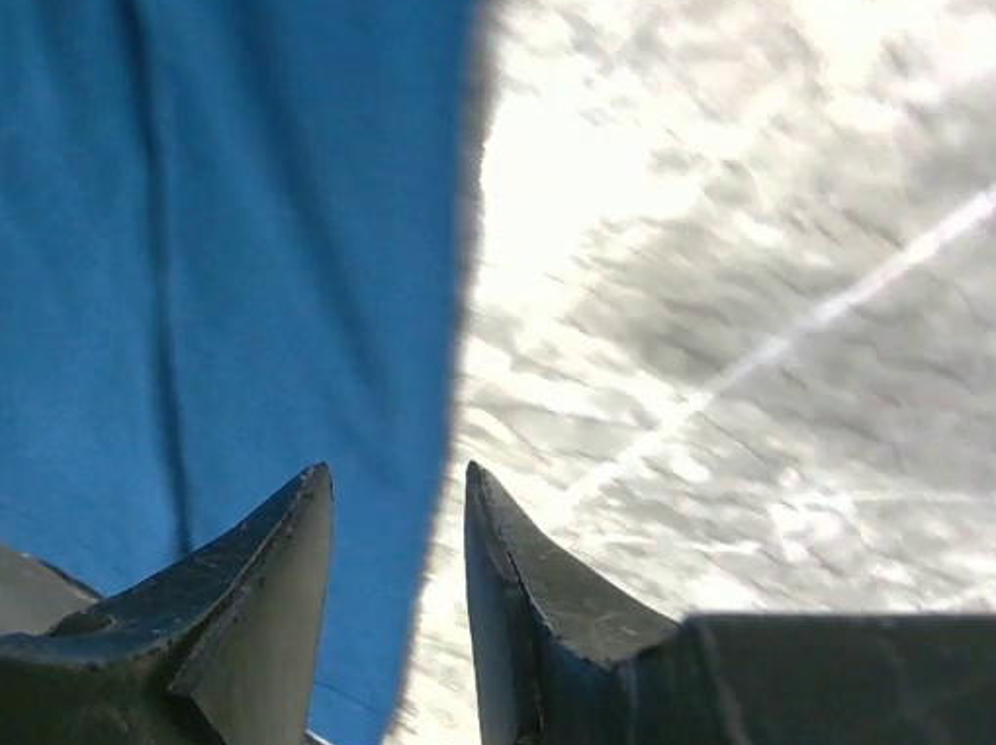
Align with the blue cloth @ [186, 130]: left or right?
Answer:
left
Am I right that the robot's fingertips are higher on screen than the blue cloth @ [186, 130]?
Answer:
no
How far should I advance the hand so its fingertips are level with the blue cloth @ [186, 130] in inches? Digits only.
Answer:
4.3
